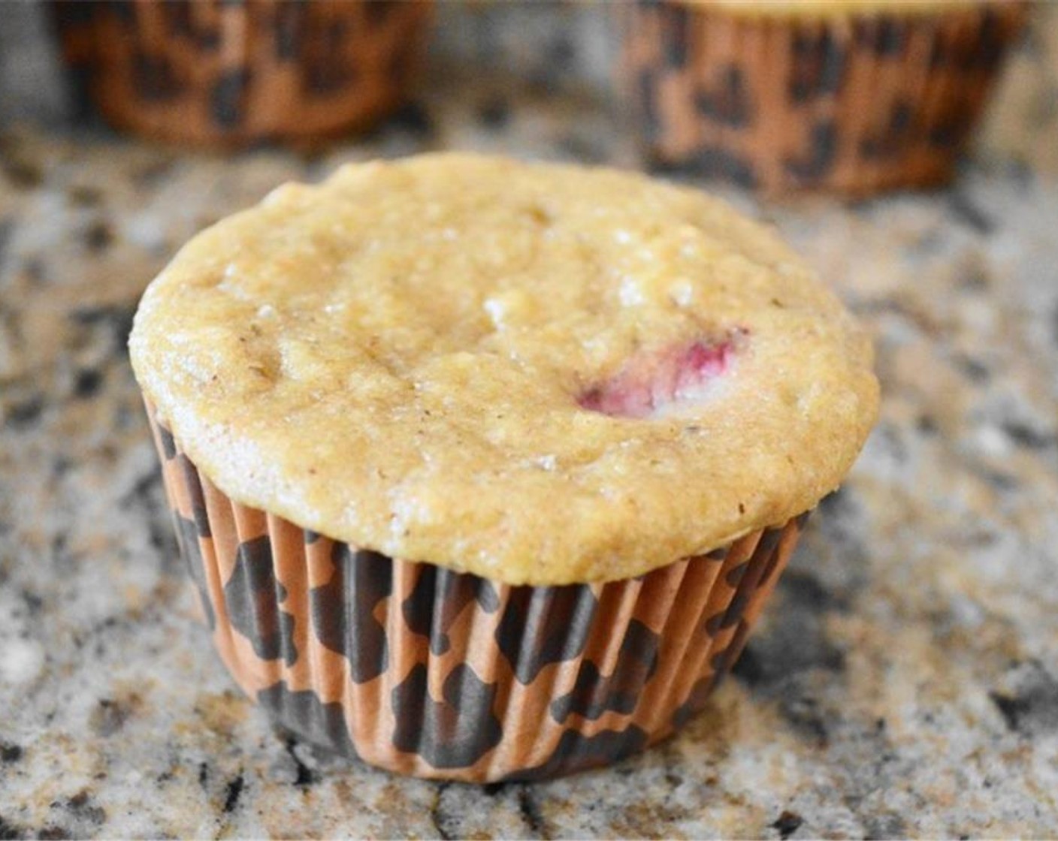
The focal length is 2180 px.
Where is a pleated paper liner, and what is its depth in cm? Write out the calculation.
Position in the image: (460, 644)
Opposite edges: (207, 613), (725, 670)
Apparent size = √((725 − 207)² + (670 − 613)²) = 521 px
Actual size ≈ 5.1 cm
Distance from the camera = focal length × actual size / apparent size = 2180 × 5.1 / 521 = 21.3 cm
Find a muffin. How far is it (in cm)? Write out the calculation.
Position in the image: (490, 450)
Opposite edges: (167, 476), (871, 423)
Apparent size = √((871 − 167)² + (476 − 423)²) = 706 px
Actual size ≈ 6.9 cm
Distance from the camera = focal length × actual size / apparent size = 2180 × 6.9 / 706 = 21.3 cm
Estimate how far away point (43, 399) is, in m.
0.267
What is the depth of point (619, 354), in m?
0.216
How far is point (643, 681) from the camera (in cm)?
21.6
